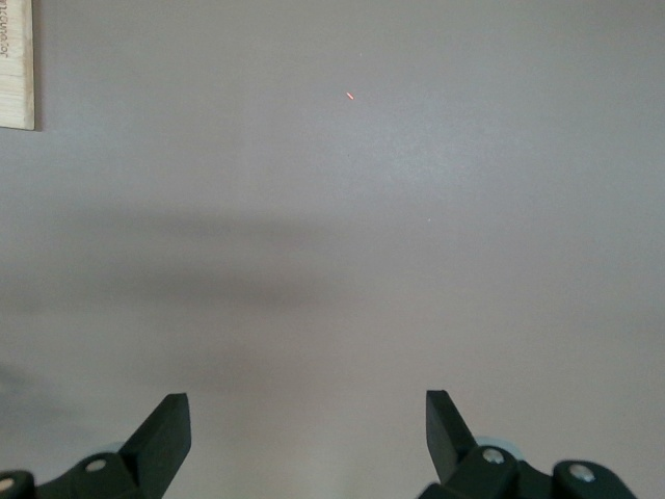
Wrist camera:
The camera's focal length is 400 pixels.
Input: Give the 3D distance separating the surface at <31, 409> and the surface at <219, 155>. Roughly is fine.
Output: Around 481mm, point to point.
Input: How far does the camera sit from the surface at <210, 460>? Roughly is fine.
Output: The surface at <210, 460> sits about 613mm away.
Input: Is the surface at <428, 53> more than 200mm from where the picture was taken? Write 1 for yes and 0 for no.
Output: 1
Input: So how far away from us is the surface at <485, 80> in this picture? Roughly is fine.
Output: It's 514mm away.
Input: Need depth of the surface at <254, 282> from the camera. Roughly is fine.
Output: Looks like 564mm.
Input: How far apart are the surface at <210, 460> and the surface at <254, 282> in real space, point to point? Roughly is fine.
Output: Around 292mm.
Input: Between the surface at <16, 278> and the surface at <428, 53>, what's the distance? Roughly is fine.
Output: roughly 645mm
